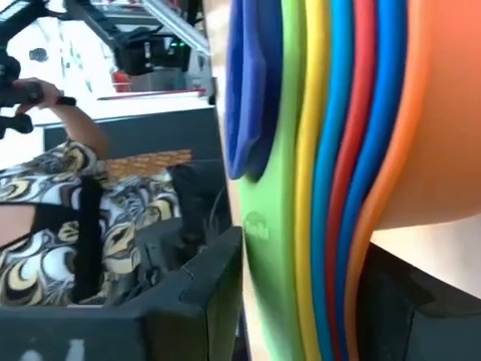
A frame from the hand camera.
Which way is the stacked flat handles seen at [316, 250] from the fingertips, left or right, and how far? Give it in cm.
0.2cm right
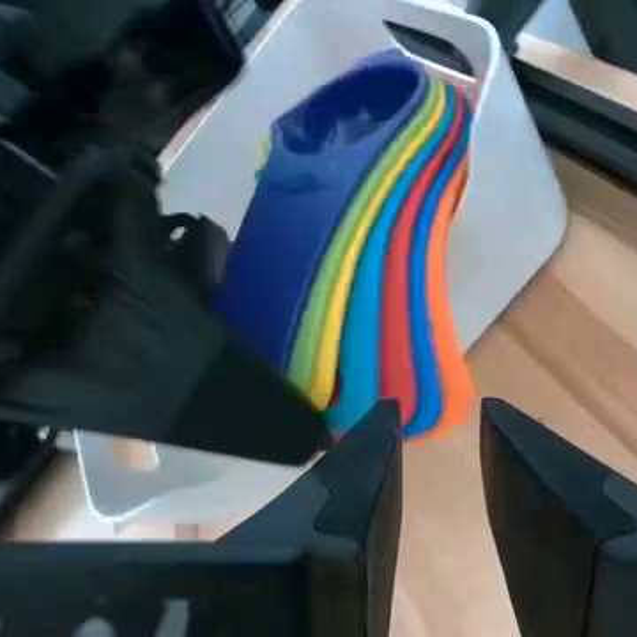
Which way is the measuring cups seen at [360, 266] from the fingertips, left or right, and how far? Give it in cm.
1.9cm left
